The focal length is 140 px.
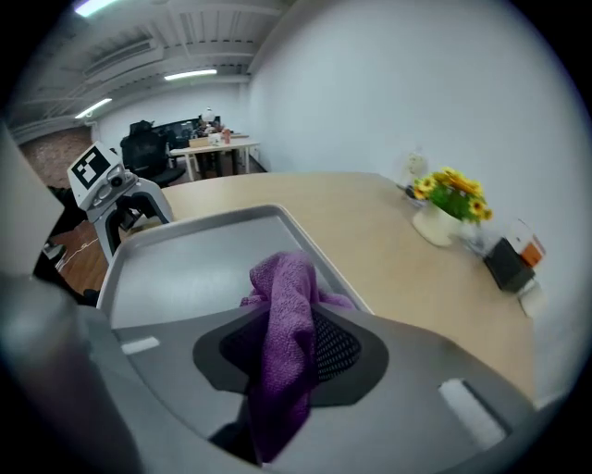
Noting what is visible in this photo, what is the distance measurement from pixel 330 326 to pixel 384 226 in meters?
0.270

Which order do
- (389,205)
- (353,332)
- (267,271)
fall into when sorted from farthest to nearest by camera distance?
(389,205) > (267,271) > (353,332)

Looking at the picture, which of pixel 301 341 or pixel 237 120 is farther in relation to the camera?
pixel 237 120

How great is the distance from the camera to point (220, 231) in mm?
191

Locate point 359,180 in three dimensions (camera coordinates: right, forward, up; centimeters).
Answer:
(25.7, 50.9, 21.8)

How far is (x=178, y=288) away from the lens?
0.119 meters

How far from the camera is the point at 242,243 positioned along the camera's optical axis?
18.0 centimetres

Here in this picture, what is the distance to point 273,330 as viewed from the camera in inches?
3.10

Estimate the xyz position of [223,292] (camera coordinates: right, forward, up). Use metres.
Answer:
(-0.072, 0.126, -0.058)

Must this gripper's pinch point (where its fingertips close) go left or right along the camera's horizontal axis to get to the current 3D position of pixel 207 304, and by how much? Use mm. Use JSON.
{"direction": "left", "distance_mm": 77}

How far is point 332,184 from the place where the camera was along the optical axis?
0.422 metres

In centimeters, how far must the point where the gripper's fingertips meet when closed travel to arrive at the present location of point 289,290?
1.4

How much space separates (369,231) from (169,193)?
50.2cm

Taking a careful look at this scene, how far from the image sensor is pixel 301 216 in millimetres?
265

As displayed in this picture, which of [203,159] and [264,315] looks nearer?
[264,315]

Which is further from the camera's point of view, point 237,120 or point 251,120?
point 237,120

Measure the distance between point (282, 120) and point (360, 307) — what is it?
85.62 inches

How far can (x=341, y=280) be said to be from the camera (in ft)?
0.436

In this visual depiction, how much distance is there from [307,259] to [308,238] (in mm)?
56

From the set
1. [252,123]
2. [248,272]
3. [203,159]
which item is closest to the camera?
[248,272]

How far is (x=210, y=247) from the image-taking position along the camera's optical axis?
0.167 metres

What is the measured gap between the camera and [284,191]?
0.347m

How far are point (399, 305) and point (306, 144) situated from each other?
151.2 cm

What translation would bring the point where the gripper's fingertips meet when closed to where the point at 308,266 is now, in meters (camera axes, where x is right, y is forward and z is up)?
(0.018, 0.011, 0.026)

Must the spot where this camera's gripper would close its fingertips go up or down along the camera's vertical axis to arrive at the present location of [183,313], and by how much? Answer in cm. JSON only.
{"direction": "down", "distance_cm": 2.2}

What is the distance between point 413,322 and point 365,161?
0.897 m

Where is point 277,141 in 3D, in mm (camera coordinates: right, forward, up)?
(-252, 1822, 1373)
